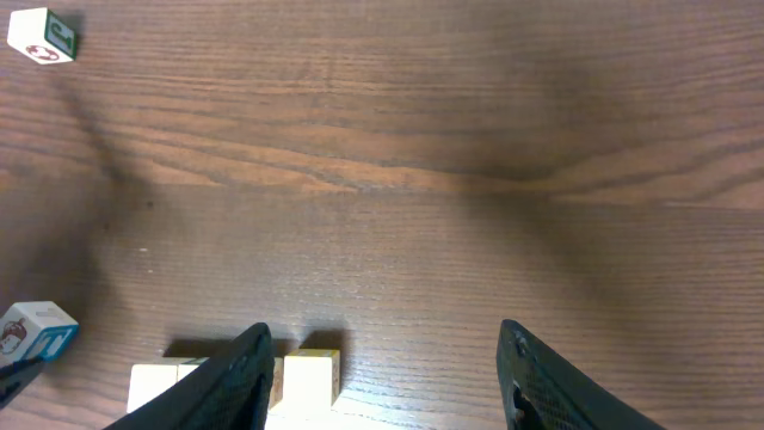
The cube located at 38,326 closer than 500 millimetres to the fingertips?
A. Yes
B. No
A
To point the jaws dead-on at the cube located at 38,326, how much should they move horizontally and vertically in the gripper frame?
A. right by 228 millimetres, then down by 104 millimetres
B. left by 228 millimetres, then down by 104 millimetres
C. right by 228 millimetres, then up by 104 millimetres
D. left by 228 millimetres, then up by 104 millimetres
B
